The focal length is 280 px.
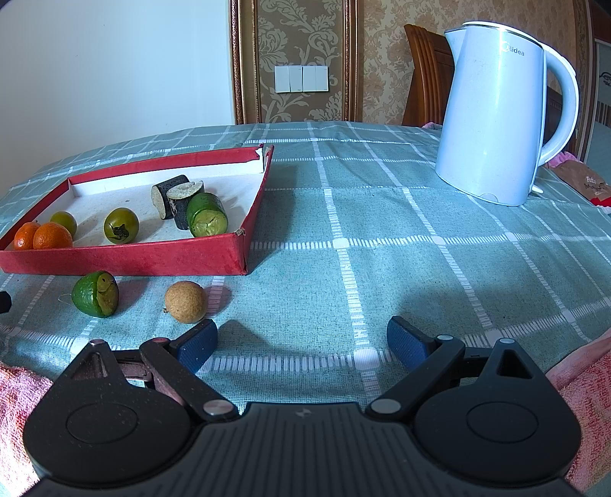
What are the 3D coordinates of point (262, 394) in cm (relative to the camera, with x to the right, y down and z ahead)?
(-2.0, 6.8, 12.7)

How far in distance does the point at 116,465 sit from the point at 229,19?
920mm

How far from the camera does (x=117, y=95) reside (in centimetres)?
68.0

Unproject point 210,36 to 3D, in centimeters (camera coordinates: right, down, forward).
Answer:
(-28.7, -68.3, 66.8)

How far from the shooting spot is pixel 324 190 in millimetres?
302

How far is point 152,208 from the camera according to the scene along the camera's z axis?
0.908 ft

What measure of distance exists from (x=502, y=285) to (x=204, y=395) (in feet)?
0.709

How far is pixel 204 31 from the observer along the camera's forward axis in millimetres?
650

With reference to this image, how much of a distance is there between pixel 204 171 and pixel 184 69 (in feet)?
2.189

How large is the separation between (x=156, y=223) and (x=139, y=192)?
9.7cm

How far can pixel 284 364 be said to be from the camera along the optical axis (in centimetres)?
14.1

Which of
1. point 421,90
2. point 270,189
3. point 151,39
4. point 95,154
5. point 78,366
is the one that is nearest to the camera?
point 78,366

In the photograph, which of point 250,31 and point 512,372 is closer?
point 512,372

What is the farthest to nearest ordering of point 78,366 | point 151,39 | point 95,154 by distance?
point 151,39, point 95,154, point 78,366

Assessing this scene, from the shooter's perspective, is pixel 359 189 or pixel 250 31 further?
pixel 250 31

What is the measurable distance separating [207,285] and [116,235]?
10.5 centimetres

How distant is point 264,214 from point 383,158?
0.234 metres

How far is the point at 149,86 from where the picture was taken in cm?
70.3

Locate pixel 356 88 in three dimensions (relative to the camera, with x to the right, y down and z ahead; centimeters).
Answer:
(18.3, -56.2, 83.4)

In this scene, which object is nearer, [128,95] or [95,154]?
[95,154]

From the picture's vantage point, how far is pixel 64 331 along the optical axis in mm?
144

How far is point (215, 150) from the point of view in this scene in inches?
12.57

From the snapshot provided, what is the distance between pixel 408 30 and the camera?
29.96 inches
